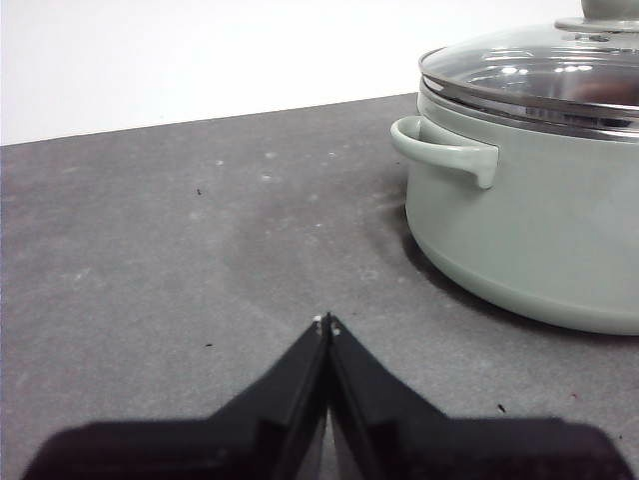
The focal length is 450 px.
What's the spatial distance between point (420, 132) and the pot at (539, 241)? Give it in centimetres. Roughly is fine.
10 centimetres

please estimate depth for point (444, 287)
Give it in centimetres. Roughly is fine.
34 centimetres

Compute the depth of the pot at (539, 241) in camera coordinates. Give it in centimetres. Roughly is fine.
25 centimetres

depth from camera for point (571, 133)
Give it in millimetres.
220 millimetres

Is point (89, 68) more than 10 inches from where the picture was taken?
yes

